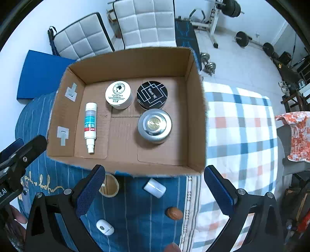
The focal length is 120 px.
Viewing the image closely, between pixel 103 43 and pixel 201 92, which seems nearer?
pixel 201 92

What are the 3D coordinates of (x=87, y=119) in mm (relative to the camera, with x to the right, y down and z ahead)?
(-174, -31, 277)

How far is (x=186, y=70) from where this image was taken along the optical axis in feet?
0.886

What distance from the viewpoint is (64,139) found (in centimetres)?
25.8

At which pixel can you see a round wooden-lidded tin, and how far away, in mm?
(109, 185), 254 mm

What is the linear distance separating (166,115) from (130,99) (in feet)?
0.367

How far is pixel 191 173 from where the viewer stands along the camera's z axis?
0.536 ft

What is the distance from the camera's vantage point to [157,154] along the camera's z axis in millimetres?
279

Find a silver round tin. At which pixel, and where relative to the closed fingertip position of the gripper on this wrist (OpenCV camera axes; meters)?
(155, 125), offset (0.000, -0.048, 0.104)

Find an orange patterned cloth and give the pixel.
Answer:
(298, 133)

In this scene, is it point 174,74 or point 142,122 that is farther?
point 174,74

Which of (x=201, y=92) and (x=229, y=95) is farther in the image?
(x=229, y=95)

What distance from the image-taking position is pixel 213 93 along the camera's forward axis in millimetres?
296

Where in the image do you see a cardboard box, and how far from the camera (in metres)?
(195,124), 0.222 metres

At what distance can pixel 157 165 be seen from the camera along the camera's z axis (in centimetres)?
26.3

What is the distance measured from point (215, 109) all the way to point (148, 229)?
0.374 meters

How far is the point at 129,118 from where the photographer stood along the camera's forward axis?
0.303 metres

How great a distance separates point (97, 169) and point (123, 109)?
240mm

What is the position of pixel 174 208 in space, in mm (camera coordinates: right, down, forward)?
(49, 186, 243)

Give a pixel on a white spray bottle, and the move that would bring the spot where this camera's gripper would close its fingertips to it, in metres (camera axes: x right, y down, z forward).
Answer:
(90, 125), offset (-0.166, -0.052, 0.148)

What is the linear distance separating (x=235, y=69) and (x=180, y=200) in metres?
1.606

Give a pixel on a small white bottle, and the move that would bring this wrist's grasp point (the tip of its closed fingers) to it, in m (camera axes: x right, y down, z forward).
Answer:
(155, 188), offset (0.001, 0.089, 0.114)

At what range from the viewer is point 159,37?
2.280 ft
